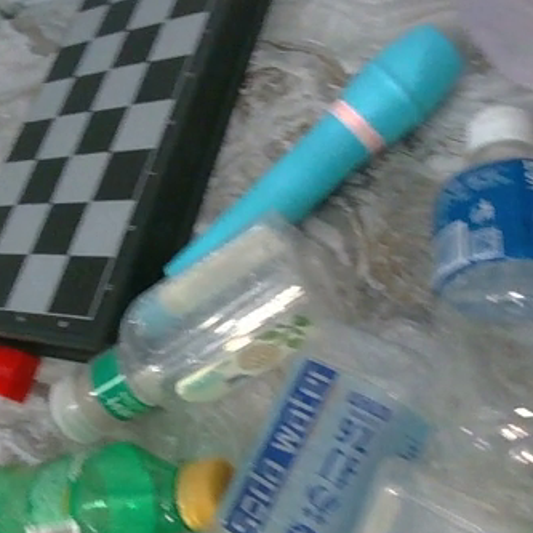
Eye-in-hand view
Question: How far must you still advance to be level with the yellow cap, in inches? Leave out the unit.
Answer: 5.3

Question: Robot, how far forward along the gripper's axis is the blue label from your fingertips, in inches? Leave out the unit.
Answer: 4.4

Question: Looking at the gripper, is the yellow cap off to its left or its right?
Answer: left

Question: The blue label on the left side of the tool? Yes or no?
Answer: No.

